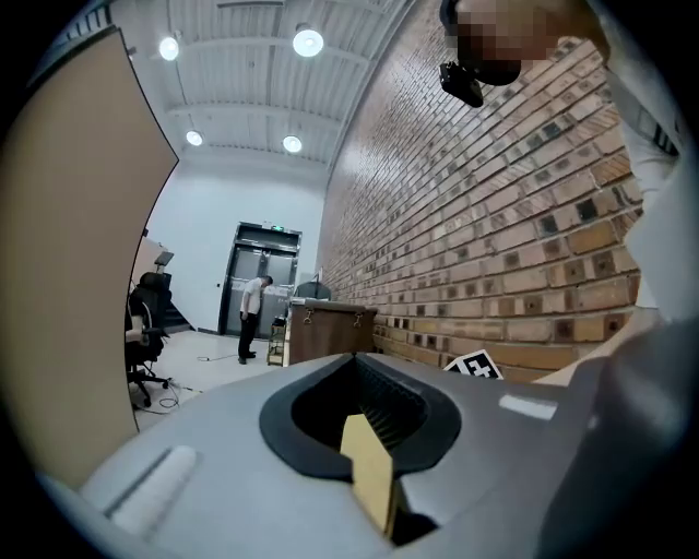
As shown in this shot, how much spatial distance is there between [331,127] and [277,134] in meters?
1.753

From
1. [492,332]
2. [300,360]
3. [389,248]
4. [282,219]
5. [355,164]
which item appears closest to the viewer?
[492,332]

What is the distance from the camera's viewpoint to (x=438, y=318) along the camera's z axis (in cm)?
55.0

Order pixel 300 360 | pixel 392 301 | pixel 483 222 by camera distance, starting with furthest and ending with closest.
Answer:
pixel 392 301 → pixel 300 360 → pixel 483 222

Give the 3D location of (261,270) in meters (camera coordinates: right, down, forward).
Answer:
(-2.511, -0.193, 4.292)

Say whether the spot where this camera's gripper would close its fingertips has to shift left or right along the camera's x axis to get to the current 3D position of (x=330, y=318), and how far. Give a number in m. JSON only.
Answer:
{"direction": "left", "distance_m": 0.098}

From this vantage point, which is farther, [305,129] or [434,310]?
[305,129]

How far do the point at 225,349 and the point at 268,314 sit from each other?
62.66 inches

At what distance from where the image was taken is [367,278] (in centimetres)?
120.2

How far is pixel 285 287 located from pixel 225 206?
3.110 m

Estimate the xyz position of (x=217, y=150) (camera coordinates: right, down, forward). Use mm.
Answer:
(-4758, -4553, 4021)

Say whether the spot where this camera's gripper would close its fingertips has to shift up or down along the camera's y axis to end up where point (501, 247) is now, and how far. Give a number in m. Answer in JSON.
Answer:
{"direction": "up", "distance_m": 0.136}

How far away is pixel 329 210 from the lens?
12.271ft

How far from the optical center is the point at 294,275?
4.507 metres

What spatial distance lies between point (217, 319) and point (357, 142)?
499.6cm

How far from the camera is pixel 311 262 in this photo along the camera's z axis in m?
4.705

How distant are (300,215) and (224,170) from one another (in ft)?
10.414

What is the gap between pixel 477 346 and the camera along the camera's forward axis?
388 mm

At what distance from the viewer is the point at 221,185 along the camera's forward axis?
4012 mm

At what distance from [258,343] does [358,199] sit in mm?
4025

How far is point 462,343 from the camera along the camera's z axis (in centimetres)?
43.7

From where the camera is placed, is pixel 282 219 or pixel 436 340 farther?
pixel 282 219

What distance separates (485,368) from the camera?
0.206m

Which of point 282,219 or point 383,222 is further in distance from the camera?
point 282,219

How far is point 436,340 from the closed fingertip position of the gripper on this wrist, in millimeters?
554

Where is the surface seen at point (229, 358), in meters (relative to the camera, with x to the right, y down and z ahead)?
(-2.063, 1.394, 2.266)

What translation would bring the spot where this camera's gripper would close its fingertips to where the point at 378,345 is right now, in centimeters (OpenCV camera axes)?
(15.1, 34.5, 79.7)
